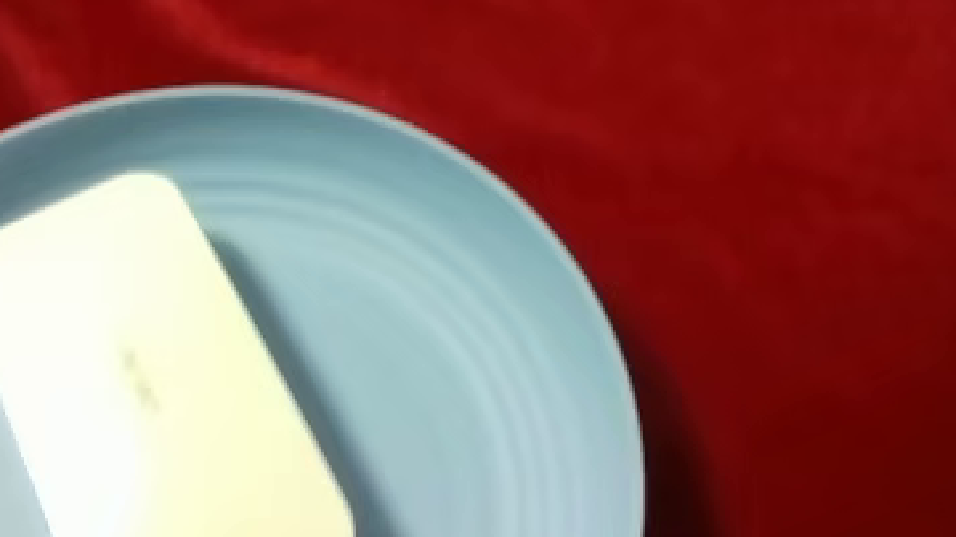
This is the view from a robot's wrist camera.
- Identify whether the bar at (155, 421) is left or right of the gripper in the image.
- Left, judging by the image.
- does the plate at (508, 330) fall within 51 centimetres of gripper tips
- yes
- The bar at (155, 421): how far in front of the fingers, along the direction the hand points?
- 0.226 metres or so.
